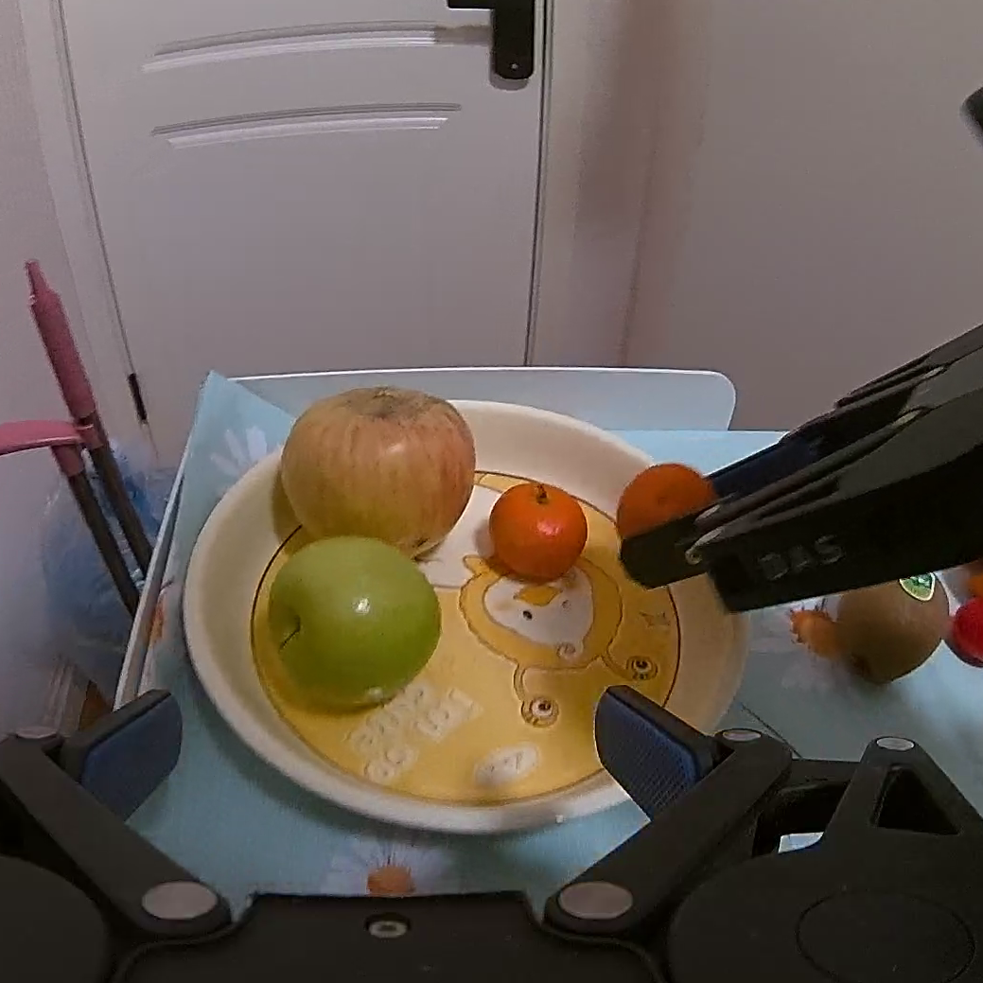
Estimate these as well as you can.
Out of the green apple and the orange at [535, 520], which is bigger in real life?
Answer: the green apple
In this image, would the green apple be right or left of the brown kiwi?
Answer: left
Going by the photo, to move the brown kiwi to where the orange at [535, 520] is, would you go right or left?
Answer: left
